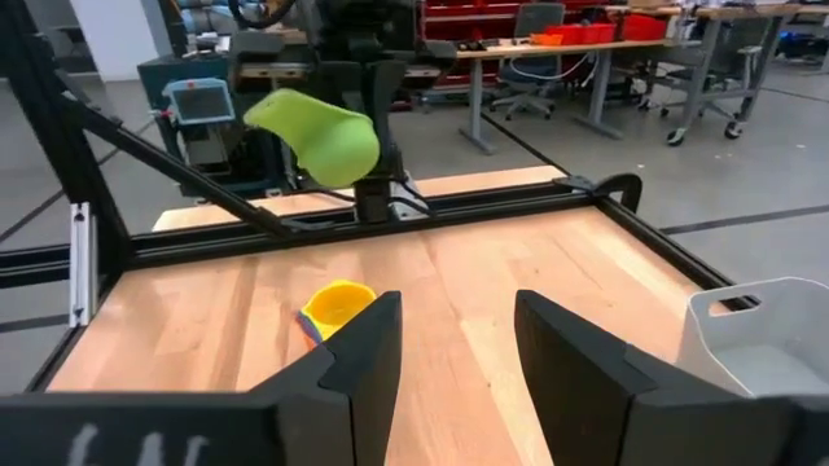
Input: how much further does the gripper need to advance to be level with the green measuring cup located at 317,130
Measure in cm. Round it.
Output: 19
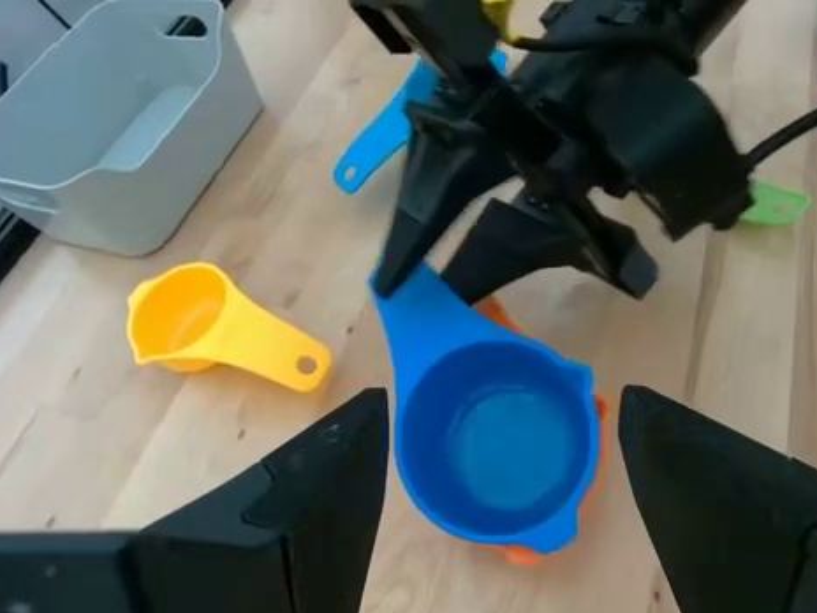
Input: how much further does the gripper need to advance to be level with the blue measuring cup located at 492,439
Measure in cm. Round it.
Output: 12
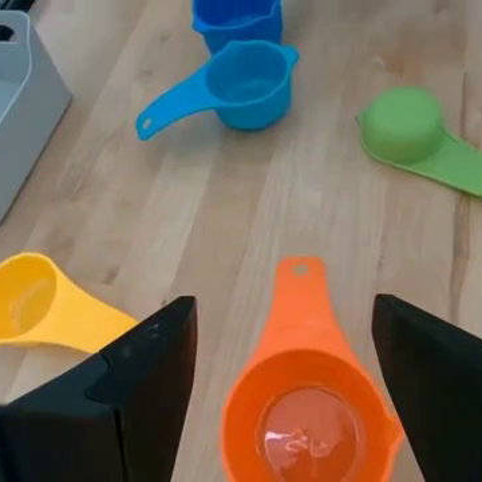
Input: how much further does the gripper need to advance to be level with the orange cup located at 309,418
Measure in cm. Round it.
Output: 11
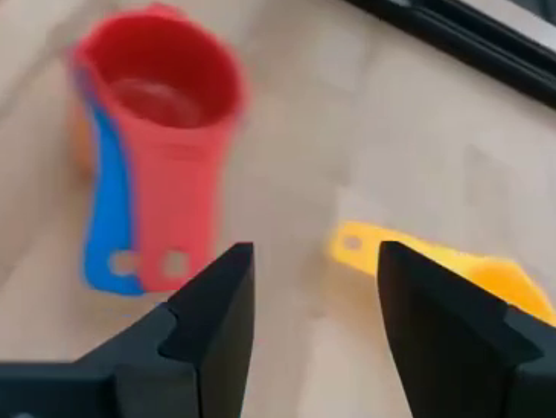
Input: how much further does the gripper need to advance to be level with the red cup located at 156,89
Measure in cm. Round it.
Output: 17
